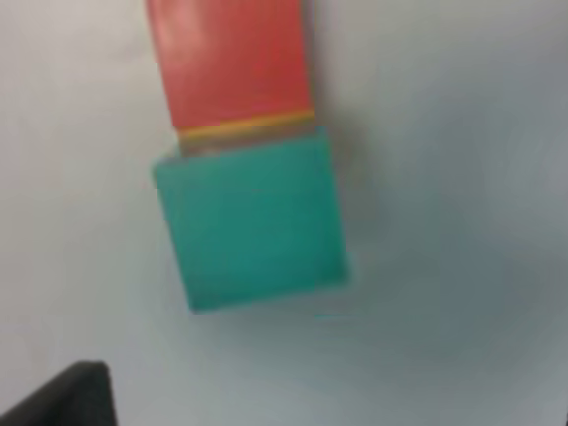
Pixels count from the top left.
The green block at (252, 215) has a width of 0.04 metres.
